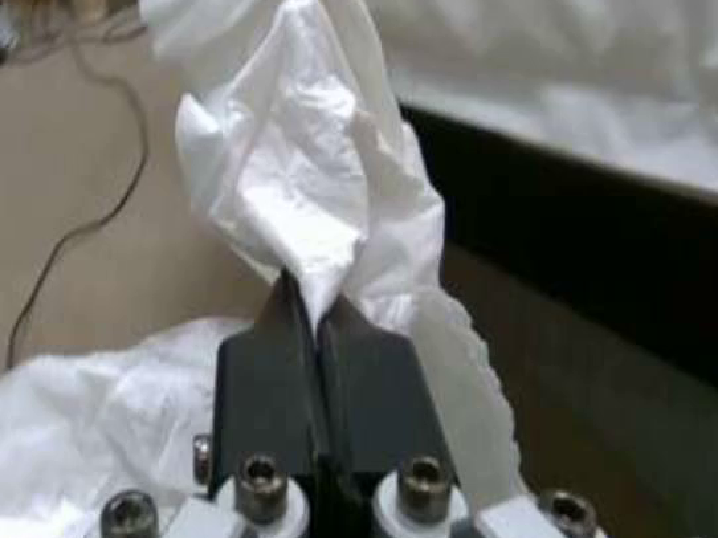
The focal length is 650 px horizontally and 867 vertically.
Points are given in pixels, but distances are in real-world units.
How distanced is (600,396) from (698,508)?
0.12 metres

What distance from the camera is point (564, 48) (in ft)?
1.50

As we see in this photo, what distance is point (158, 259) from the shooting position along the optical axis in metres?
1.01

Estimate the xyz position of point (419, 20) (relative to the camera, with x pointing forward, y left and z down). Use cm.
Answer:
(50.6, -4.3, -13.8)

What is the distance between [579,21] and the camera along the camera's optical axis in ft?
1.47

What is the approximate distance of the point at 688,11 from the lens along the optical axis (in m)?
0.41

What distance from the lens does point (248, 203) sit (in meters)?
0.15

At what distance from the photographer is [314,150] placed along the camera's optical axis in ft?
0.49

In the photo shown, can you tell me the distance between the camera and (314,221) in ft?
0.48

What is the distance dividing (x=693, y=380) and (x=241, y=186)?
567 millimetres

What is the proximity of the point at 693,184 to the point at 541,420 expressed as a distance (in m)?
0.39

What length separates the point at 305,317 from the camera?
0.13 meters

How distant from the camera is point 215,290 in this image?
948 millimetres

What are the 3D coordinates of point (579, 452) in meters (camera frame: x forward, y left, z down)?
(0.732, -0.235, 0.151)

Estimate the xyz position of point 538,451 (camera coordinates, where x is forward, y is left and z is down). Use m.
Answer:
(0.738, -0.194, 0.152)

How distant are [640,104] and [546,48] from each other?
0.219 ft
